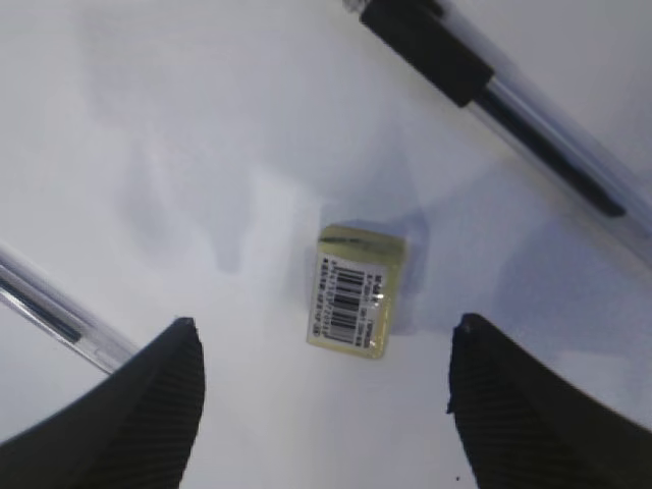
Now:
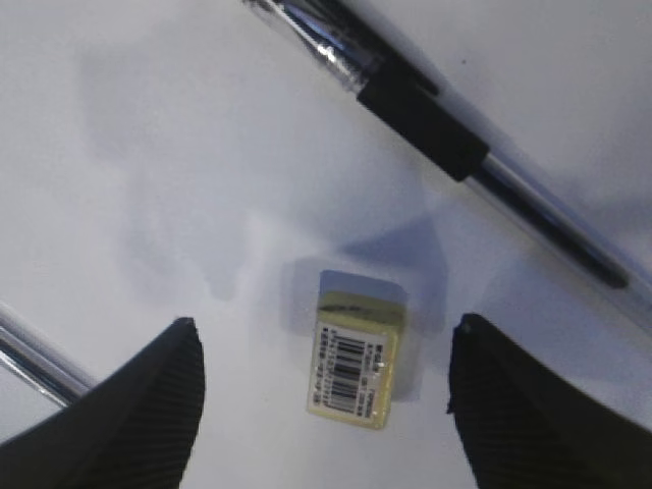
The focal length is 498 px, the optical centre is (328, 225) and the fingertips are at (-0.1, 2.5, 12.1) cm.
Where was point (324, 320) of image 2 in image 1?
[325, 251]
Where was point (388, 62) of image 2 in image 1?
out of view
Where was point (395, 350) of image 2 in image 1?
[394, 282]
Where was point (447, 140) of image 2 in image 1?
[451, 62]
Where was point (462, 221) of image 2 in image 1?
[464, 150]
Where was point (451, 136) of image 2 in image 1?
[456, 58]
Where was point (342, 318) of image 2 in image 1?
[342, 249]
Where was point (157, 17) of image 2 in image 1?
out of view
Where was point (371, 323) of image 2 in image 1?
[371, 255]
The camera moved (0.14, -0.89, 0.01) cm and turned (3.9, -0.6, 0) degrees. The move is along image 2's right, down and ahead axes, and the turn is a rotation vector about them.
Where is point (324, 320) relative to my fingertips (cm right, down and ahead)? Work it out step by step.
In image 1: (325, 251)
Lens distortion: small
Corrected for the turn = (325, 251) rotated by (-3.9, 0.6, 0) degrees = (330, 285)
Shift in y = 285 - 320 = -35 px
Pixels from centre = 285 - 225 = 60 px
Depth = (focal length * move down - pixels from centre * move ahead) / shift = (498 * (-0.89) - 60 * 0.01) / (-35) = (-443.22 - 0.6) / (-35) = -443.82 / (-35) = 12.7 cm
Right of the camera = (x - centre x) * depth / focal length = (324 - 328) * 12.7 / 498 = -0.1 cm
Down from the camera = (y - centre y) * depth / focal length = (320 - 225) * 12.7 / 498 = 2.4 cm
From the fingertips = (right, down, depth) - fingertips = (-0.1, 2.4, 12.7) - (-0.1, 2.5, 12.1) = (0.0, -0.1, 0.6) cm
Between the fingers? maybe
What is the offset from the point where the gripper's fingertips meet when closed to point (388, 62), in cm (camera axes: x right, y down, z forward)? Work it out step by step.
In image 1: out of view, so can't triangulate
Depth by eye: about 10.9 cm
Right of the camera = (x - centre x) * depth / focal length = (388 - 328) * 10.9 / 498 = 1.3 cm
Down from the camera = (y - centre y) * depth / focal length = (62 - 225) * 10.9 / 498 = -3.6 cm
From the fingertips = (right, down, depth) - fingertips = (1.3, -3.6, 10.9) - (-0.1, 2.5, 12.1) = (1.4, -6.1, -1.2) cm
Between the fingers? no
